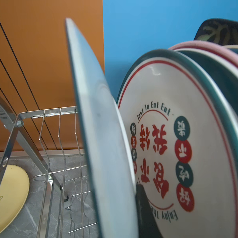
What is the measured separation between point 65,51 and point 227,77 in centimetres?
33.7

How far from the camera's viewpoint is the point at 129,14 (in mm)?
275

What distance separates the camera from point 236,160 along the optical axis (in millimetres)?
60

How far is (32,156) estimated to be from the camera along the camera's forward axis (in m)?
0.261

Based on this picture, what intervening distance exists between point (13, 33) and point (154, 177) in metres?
0.377

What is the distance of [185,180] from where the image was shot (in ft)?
0.342

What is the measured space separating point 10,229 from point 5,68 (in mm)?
398

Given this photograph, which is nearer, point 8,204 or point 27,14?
point 27,14

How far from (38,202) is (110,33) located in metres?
0.495

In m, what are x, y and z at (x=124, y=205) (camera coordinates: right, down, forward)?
(0.003, 0.042, 0.071)

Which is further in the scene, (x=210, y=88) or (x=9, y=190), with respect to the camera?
(x=9, y=190)

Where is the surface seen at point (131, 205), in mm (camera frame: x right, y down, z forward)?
(8, 46, 77)

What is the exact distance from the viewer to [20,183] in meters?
0.467

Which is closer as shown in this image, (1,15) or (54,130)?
(1,15)

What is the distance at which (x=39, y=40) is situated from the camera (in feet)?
1.002

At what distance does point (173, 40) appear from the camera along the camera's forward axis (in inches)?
12.17

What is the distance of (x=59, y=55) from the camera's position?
1.073 feet

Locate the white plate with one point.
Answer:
[101,123]
